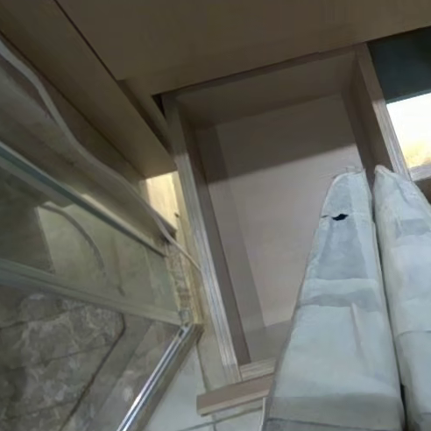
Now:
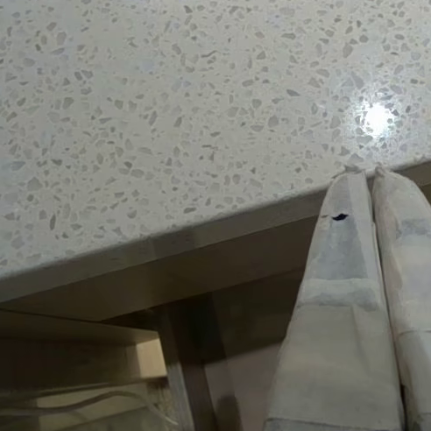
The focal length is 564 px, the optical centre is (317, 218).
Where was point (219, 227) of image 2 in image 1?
out of view
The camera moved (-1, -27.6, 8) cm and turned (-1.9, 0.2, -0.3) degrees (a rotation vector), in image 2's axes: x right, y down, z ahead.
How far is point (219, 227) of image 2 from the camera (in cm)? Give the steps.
Match in image 1: out of view, so can't triangulate
Depth by eye ≈ 22.2 cm
